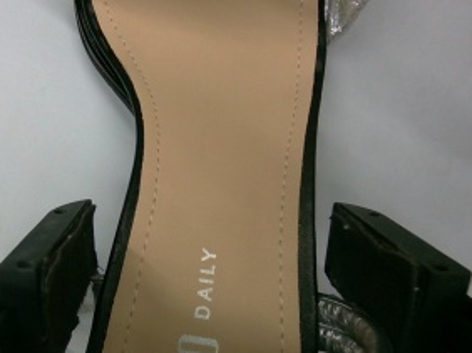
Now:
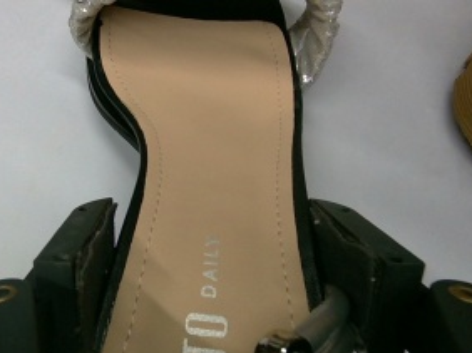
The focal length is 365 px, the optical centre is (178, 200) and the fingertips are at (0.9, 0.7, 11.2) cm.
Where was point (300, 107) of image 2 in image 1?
[322, 69]
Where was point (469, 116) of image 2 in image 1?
out of view
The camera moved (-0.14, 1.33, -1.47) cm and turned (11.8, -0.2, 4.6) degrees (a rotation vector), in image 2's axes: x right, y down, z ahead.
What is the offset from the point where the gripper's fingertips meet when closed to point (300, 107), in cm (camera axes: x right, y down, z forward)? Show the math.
Match in image 1: (322, 69)
Lens distortion: small
Corrected for the turn = (322, 69) rotated by (-11.8, 0.2, -4.6) degrees = (308, 139)
Disparity in y = 139 - 107 = 32 px
Pixels from centre = 139 - 200 = -61 px
Depth = (focal length * move down - pixels from centre * move ahead) / disparity = (365 * 1.33 - (-61) * (-1.47)) / 32 = (485.45 - 89.67) / 32 = 395.78 / 32 = 12.4 cm
Right of the camera = (x - centre x) * depth / focal length = (300 - 178) * 12.4 / 365 = 4.1 cm
Down from the camera = (y - centre y) * depth / focal length = (107 - 200) * 12.4 / 365 = -3.2 cm
From the fingertips = (right, down, depth) - fingertips = (4.1, -3.2, 12.4) - (0.9, 0.7, 11.2) = (3.2, -3.9, 1.2) cm
Would closing now pinch that exact spot? no
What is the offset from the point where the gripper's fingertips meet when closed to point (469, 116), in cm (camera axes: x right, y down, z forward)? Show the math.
Match in image 1: out of view, so can't triangulate
Depth by eye ≈ 13.6 cm
Right of the camera ≈ 11.0 cm
Down from the camera ≈ -3.2 cm
From the fingertips = (right, down, depth) - fingertips = (11.0, -3.2, 13.6) - (0.9, 0.7, 11.2) = (10.1, -3.9, 2.4) cm
Would closing now pinch that exact spot? no
